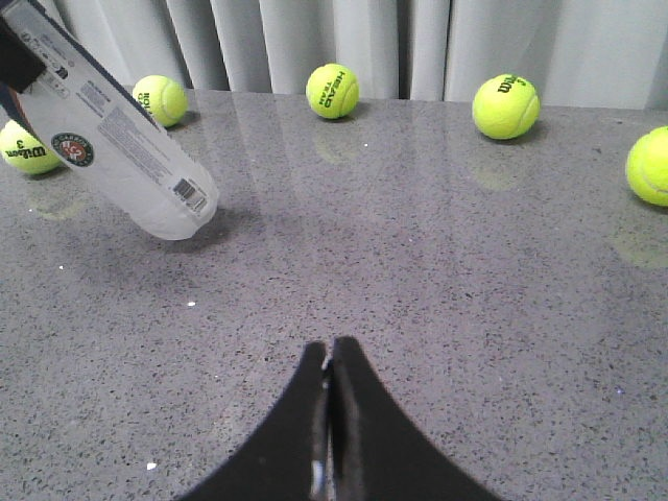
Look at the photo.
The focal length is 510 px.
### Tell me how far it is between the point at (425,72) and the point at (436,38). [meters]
0.045

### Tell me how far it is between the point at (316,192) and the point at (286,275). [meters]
0.131

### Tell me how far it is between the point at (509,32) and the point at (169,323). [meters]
0.509

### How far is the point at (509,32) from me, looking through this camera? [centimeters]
61.7

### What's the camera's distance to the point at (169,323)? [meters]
0.389

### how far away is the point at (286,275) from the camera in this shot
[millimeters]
421

